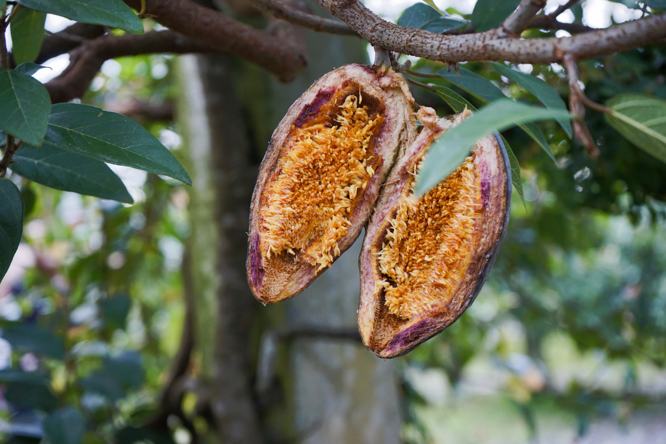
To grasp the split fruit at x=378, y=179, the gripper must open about 7 centimeters.
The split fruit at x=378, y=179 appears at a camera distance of 16 centimeters.
